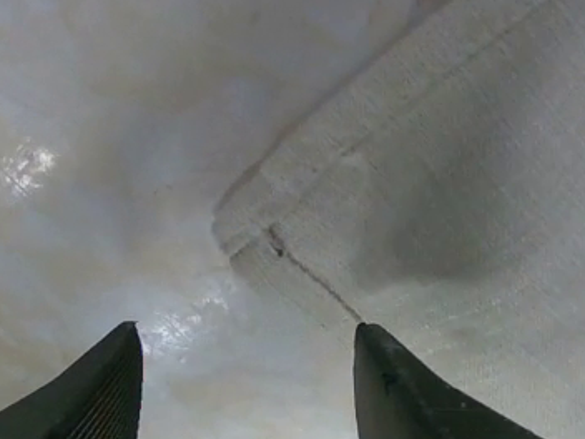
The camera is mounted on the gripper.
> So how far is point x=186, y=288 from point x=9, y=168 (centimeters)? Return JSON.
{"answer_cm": 4.8}
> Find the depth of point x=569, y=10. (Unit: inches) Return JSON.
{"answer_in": 4.8}
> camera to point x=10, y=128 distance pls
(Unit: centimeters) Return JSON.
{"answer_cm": 14.7}
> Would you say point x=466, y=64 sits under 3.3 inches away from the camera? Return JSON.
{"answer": false}
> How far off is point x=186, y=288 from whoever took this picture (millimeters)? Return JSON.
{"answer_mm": 167}
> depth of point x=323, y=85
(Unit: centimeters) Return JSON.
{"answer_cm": 13.3}
